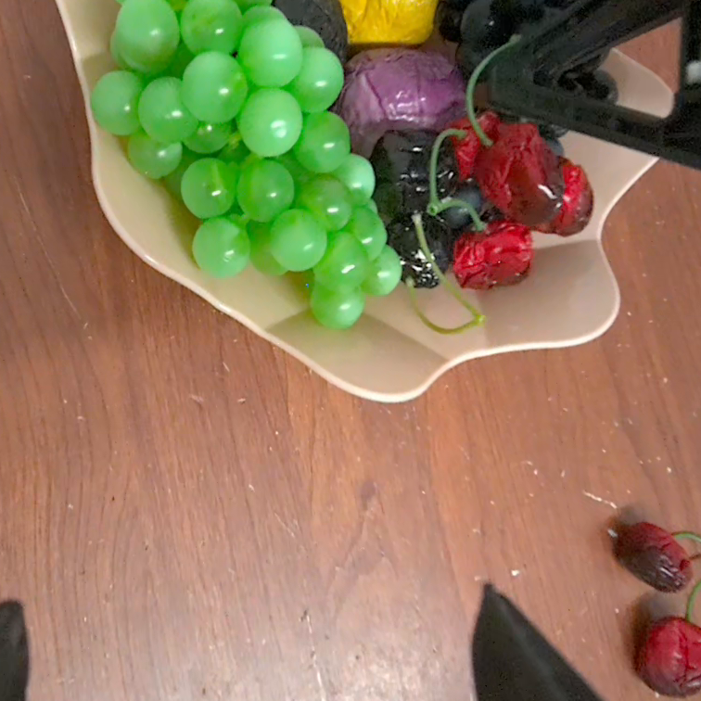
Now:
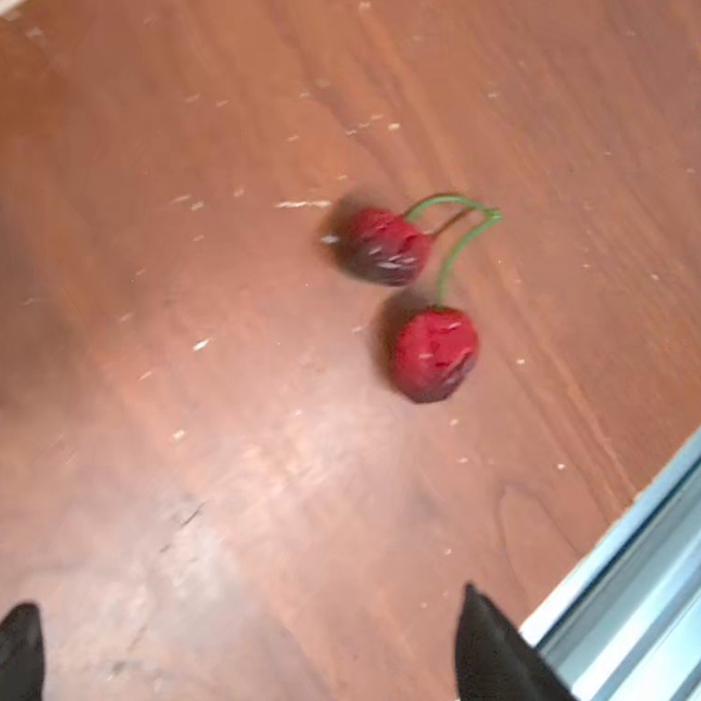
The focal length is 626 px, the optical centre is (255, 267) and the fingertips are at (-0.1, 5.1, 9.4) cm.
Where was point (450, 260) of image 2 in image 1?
[697, 586]
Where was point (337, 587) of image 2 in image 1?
out of view
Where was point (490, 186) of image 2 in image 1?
out of view
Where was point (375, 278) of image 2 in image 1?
[645, 577]
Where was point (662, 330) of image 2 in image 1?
out of view
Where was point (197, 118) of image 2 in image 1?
[550, 413]
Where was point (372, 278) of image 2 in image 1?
[641, 576]
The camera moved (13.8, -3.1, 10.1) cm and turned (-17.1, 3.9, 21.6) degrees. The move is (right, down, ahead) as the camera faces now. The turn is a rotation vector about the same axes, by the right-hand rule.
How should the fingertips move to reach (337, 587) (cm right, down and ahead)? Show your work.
Same point in image 1: out of view, so can't triangulate
Estimated depth ~ 21.9 cm
Right of the camera ~ 2.9 cm
Down from the camera ~ 10.4 cm
From the fingertips = (right, down, depth) - fingertips = (2.9, 10.4, 21.9) - (-0.1, 5.1, 9.4) = (3.0, 5.3, 12.5) cm
Would closing now pinch that exact spot? no
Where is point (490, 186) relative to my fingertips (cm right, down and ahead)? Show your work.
Same point in image 1: out of view, so can't triangulate
Estimated depth ~ 24.2 cm
Right of the camera ~ 9.1 cm
Down from the camera ~ -2.9 cm
From the fingertips = (right, down, depth) - fingertips = (9.1, -2.9, 24.2) - (-0.1, 5.1, 9.4) = (9.2, -8.0, 14.8) cm
Would closing now pinch that exact spot? no
